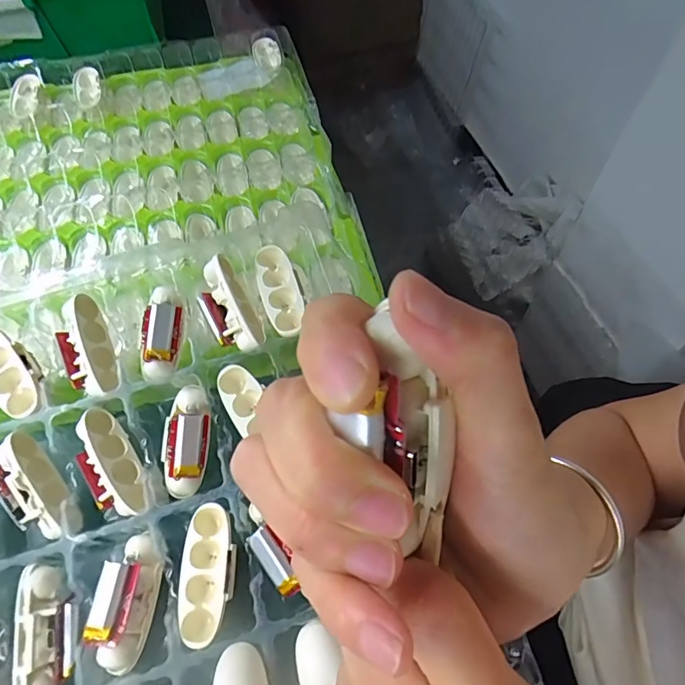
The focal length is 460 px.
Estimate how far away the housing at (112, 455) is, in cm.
25.9
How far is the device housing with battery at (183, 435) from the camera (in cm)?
26.3
